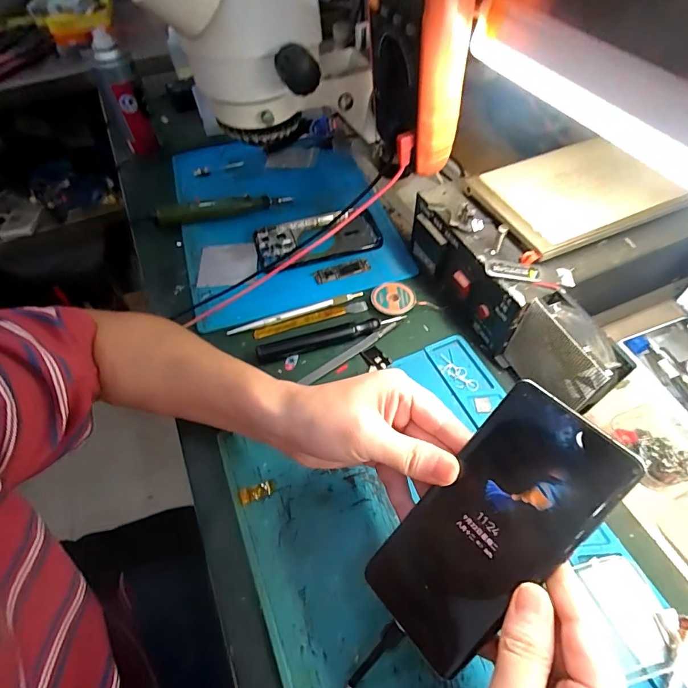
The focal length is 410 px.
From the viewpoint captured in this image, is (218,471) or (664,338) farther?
(664,338)

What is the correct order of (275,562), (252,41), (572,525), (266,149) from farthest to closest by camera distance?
(266,149) > (252,41) > (275,562) > (572,525)

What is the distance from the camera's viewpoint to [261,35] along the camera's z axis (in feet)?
1.107

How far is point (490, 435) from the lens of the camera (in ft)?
0.784

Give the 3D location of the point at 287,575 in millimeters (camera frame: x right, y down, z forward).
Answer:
(-40, 165, 296)

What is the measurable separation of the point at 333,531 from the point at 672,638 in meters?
0.226

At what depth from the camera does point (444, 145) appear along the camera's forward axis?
32.4cm

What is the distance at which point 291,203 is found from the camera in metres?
0.539

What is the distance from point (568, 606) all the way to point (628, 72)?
26.0 centimetres

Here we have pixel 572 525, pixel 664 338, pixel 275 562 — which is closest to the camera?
pixel 572 525

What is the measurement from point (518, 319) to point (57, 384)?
1.174 feet

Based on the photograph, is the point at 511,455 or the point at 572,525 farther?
the point at 511,455

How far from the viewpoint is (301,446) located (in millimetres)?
267

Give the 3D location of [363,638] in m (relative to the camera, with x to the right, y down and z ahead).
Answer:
(0.013, 0.196, 0.275)

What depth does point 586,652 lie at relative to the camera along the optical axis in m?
0.182

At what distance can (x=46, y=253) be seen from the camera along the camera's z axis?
4.414ft

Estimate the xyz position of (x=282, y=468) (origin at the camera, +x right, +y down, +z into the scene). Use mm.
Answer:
(-50, 102, 341)

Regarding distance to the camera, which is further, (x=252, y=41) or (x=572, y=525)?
(x=252, y=41)

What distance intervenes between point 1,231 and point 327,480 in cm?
98.1

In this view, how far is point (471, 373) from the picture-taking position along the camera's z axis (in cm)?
38.6

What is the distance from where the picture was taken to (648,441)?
335 mm

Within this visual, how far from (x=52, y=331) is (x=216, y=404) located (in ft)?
0.473

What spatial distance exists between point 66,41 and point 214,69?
0.657 meters
